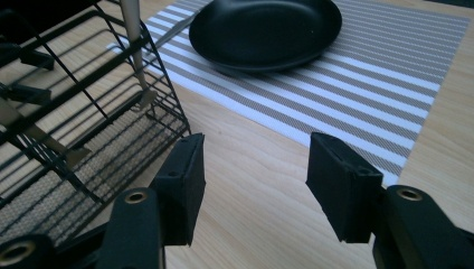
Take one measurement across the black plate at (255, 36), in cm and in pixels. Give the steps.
Physical span ≈ 19.5 cm
Opposite edges: (190, 35), (335, 35)
Span in pixels = 335 − 190 = 145 px
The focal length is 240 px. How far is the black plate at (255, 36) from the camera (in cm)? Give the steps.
Depth = focal length × physical span / span in pixels = 240 × 19.5 / 145 = 32.3 cm
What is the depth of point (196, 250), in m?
0.20
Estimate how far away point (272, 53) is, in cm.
32.6
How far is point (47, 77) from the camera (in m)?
0.38
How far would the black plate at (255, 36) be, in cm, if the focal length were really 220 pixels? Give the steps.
Depth = focal length × physical span / span in pixels = 220 × 19.5 / 145 = 29.6 cm
